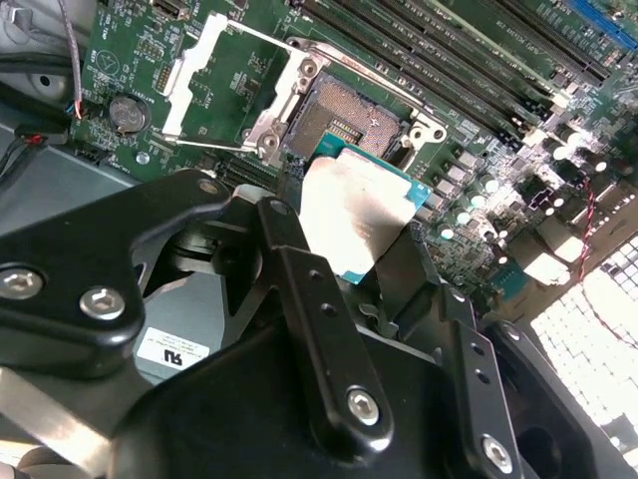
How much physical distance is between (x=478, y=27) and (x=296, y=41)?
0.303ft

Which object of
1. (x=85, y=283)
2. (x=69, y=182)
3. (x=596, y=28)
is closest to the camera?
(x=85, y=283)

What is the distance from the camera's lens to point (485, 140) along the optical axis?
0.228 meters

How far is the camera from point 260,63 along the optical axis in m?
0.210

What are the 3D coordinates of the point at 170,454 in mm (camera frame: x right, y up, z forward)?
(-19, -29, 52)

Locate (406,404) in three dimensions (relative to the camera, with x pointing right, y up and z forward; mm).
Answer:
(17, -33, 78)

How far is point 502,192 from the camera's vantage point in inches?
9.69

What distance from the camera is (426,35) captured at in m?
0.196

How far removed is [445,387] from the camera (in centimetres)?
8.6

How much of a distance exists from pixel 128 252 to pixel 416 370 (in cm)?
6.5

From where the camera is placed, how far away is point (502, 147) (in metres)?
0.230

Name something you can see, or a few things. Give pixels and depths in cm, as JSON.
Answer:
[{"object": "cpu cover", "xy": [230, 81], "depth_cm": 21.6}]

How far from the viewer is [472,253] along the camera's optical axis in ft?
0.895

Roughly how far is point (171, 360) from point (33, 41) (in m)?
0.200

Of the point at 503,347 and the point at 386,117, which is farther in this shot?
the point at 386,117

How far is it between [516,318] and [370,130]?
0.161 metres

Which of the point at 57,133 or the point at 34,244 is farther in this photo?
the point at 57,133

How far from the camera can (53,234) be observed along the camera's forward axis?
0.070 meters
